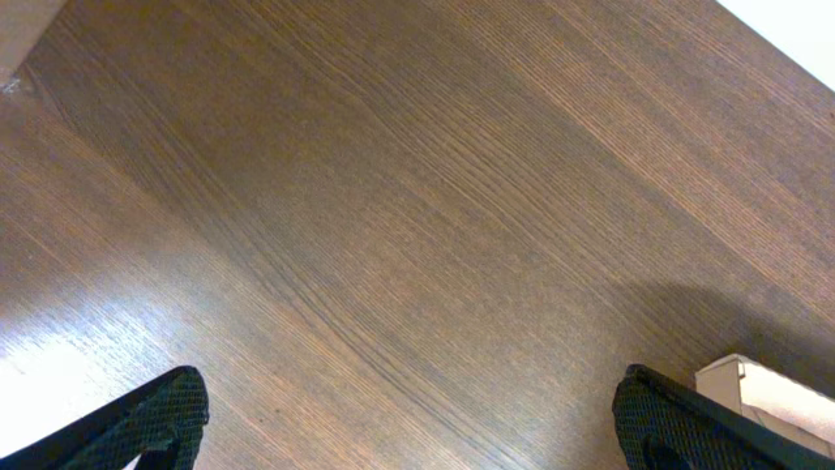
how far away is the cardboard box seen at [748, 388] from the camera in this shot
32.7 cm

